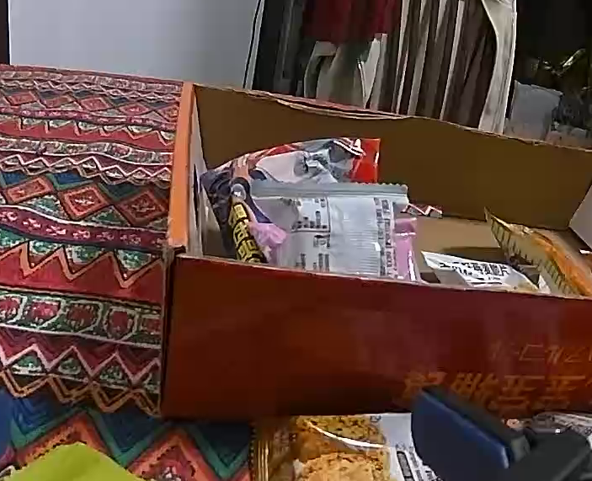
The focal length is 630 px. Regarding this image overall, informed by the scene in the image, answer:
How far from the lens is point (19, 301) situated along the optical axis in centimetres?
26.6

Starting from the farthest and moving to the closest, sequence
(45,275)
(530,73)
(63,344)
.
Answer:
(530,73) > (45,275) > (63,344)

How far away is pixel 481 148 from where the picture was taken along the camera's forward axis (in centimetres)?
43.1

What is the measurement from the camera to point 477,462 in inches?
4.24

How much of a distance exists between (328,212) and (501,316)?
0.07 m

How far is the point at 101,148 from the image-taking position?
0.44 meters

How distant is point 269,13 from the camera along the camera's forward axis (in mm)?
1821

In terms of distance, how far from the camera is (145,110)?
55.6 cm

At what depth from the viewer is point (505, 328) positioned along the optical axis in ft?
0.71

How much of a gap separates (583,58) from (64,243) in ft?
13.49

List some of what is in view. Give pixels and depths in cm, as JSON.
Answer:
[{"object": "biscuit packet", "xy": [349, 474], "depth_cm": 19.6}, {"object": "orange cardboard box", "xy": [391, 348], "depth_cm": 21.5}]

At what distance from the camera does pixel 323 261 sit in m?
0.22

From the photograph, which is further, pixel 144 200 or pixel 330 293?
pixel 144 200

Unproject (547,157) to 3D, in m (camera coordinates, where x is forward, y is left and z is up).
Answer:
(0.441, -0.189, 0.060)

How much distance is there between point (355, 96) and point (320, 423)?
1467mm

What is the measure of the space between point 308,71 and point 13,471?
1574 millimetres

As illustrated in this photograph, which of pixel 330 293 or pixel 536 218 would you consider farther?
pixel 536 218

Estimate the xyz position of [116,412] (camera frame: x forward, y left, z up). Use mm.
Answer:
(220, 65, -64)
